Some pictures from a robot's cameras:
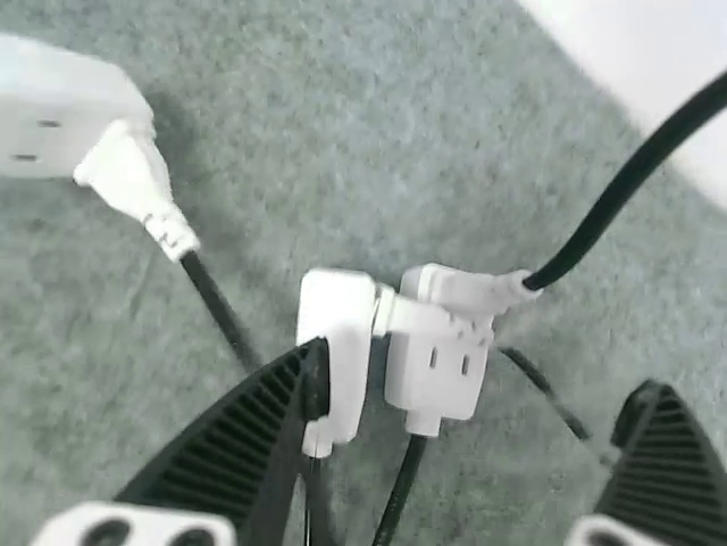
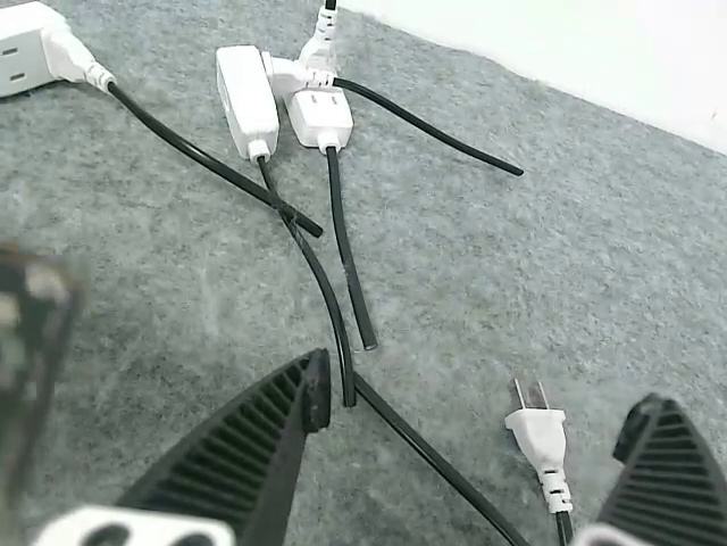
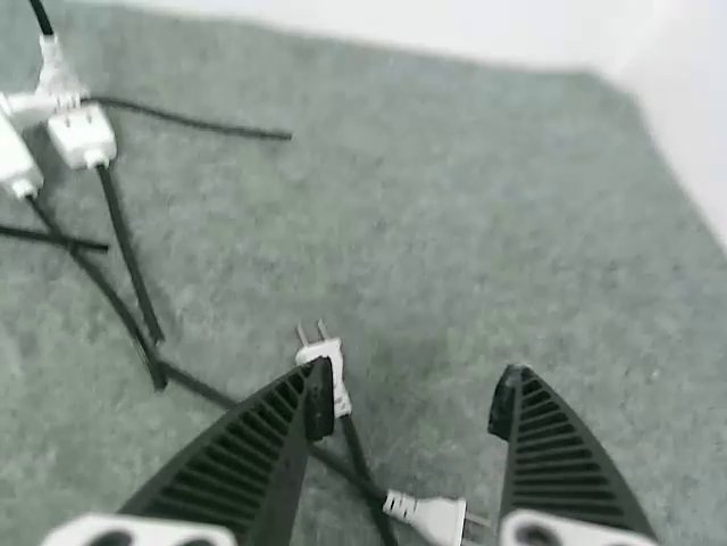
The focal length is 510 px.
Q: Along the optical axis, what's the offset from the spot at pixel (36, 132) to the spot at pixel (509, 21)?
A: 15.1 cm farther.
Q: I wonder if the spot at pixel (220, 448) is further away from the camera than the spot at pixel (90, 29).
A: no
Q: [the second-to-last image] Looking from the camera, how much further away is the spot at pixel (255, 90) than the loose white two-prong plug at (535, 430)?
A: I'd say 4.5 cm.
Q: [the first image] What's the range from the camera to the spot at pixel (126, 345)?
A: 15.3 cm from the camera.
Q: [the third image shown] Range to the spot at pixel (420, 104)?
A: About 39.1 cm from the camera.
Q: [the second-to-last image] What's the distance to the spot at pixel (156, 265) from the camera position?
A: The camera is 20.3 cm from the spot at pixel (156, 265).
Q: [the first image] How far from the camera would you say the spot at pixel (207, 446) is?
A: Close to 9.1 cm.
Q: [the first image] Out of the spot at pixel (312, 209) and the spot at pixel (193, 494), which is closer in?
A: The spot at pixel (193, 494) is closer to the camera.
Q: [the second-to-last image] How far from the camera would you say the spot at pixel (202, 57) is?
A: Roughly 27.8 cm from the viewpoint.
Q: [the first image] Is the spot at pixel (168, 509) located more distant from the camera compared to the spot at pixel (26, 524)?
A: no
